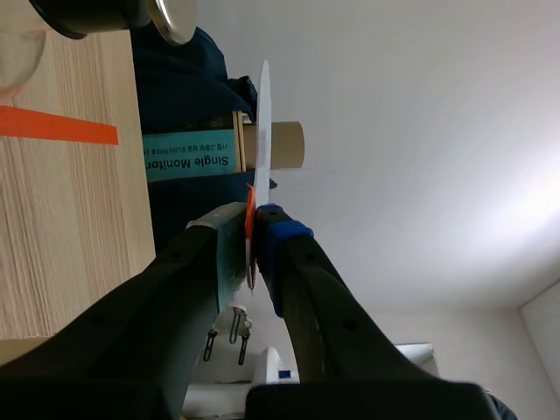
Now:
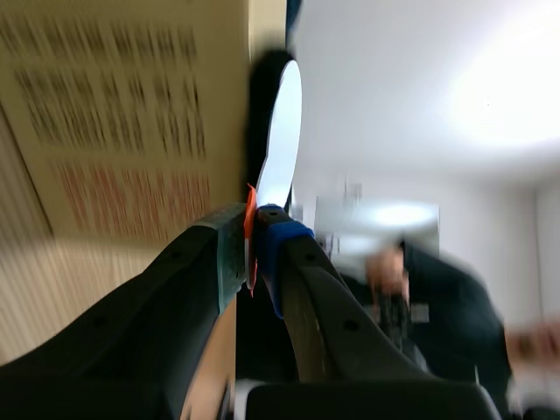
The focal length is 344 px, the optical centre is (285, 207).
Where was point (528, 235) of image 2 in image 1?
[530, 356]
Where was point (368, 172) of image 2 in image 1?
hidden
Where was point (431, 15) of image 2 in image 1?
[369, 185]
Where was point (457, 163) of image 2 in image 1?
[433, 293]
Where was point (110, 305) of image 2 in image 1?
on the gripper
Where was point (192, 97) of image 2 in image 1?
out of view
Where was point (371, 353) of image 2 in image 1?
on the gripper
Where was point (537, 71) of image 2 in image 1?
[475, 213]
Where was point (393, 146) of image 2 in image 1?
[367, 288]
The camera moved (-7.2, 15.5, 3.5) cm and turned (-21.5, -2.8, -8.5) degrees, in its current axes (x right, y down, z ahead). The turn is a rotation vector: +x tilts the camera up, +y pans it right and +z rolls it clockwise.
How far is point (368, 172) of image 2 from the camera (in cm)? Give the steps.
In image 1: hidden, so can't triangulate
Depth by eye ~ 258.7 cm
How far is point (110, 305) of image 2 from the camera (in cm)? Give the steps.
In image 1: it moves with the camera, so can't triangulate
Depth by eye ~ 6.7 cm
